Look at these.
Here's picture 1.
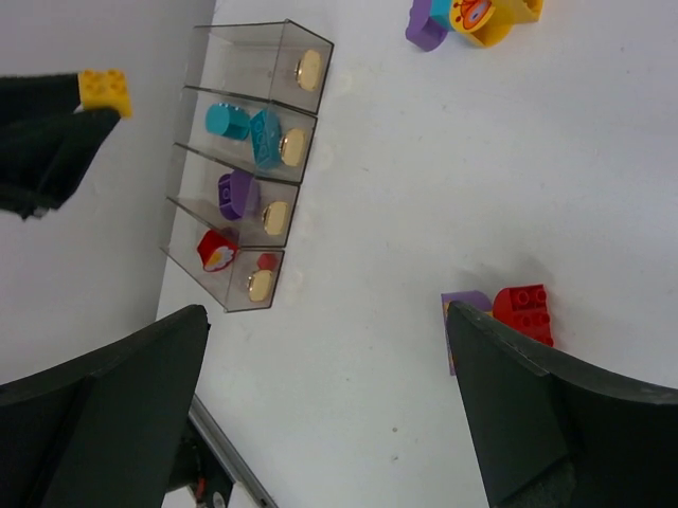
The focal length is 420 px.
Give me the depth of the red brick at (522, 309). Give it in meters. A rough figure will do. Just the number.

0.28

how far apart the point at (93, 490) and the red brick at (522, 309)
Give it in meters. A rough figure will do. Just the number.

0.26

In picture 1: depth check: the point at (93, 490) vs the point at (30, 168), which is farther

point at (30, 168)

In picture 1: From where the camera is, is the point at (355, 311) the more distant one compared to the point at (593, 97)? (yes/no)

Yes

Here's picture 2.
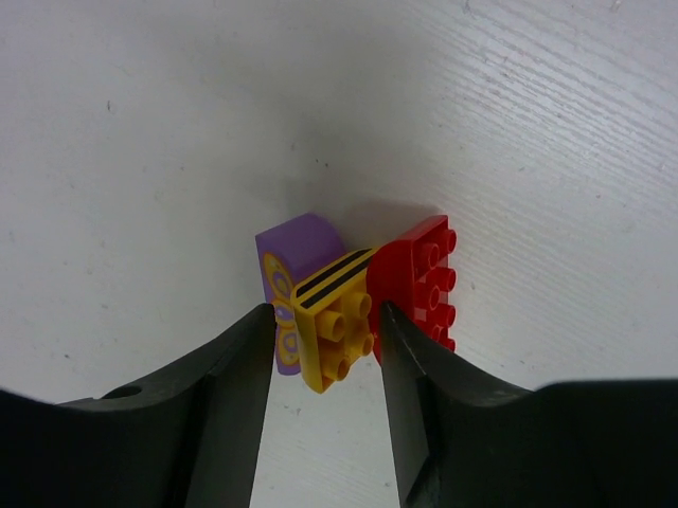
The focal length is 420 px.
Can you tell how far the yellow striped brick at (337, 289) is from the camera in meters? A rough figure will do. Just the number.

0.14

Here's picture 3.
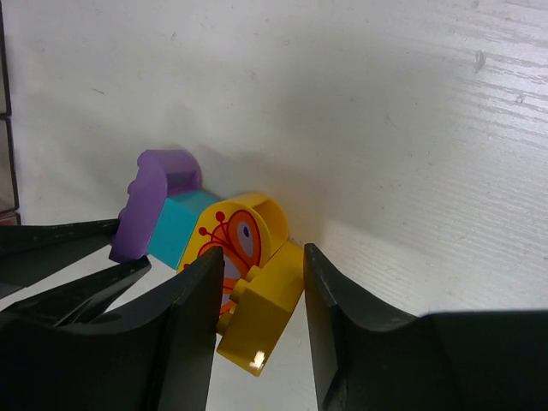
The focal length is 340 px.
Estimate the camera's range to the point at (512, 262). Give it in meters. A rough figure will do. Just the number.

0.14

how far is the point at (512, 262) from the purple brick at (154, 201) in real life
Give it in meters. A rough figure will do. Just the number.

0.16

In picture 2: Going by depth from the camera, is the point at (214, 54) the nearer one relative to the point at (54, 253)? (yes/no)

Yes

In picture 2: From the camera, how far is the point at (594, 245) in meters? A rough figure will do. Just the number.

0.17

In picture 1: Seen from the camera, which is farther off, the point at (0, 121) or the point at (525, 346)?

point at (0, 121)

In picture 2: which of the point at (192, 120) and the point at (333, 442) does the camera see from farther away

point at (333, 442)

